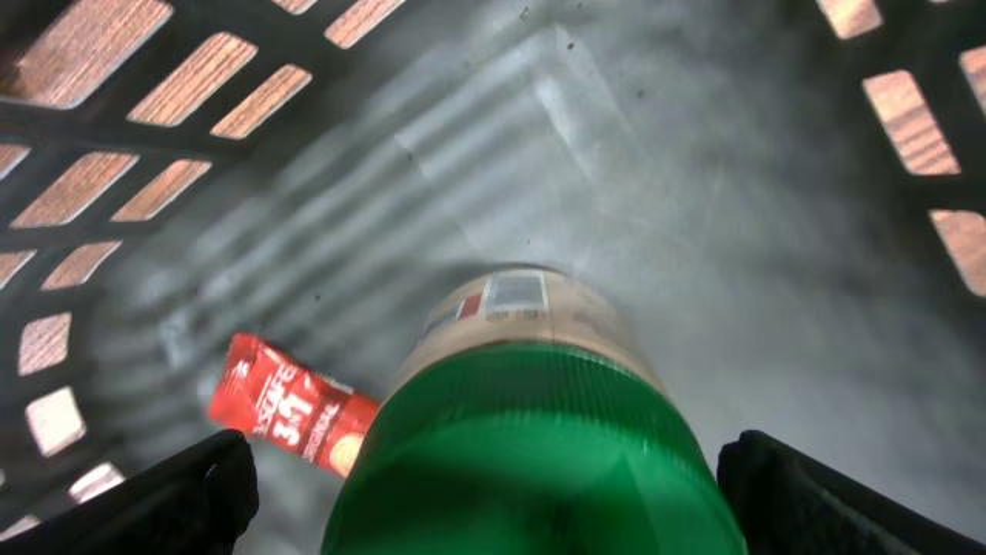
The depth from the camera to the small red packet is 15 cm.
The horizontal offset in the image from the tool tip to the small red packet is 6 cm left.
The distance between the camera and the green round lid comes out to 7 cm.
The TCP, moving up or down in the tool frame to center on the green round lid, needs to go 2 cm up.
